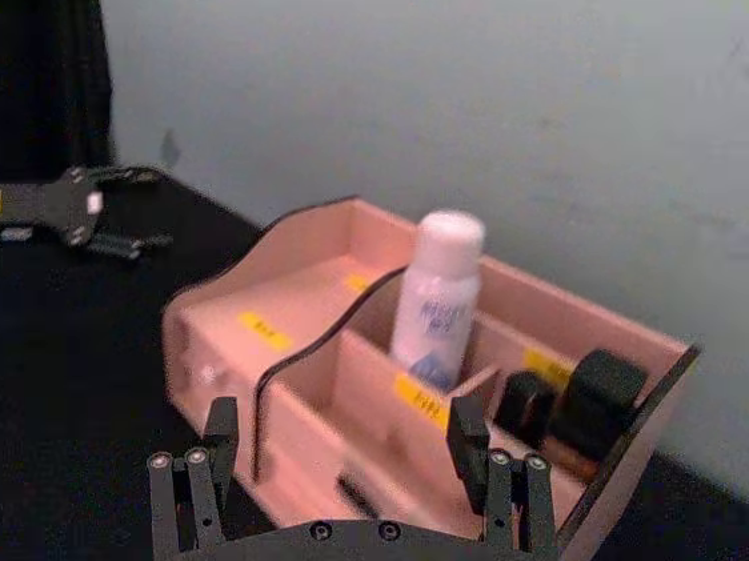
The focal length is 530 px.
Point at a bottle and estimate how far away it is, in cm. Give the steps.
Location: (439, 291)
Opposite edges: (421, 378), (455, 211)
Apparent size = sqrt((455 - 421)^2 + (378 - 211)^2) = 170 px
Real size: about 10.0 cm
Depth = focal length * real size / apparent size = 530 * 10.0 / 170 = 31.2 cm
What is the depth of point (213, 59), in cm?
72.5
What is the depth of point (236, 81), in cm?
70.1
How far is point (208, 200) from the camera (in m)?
0.81
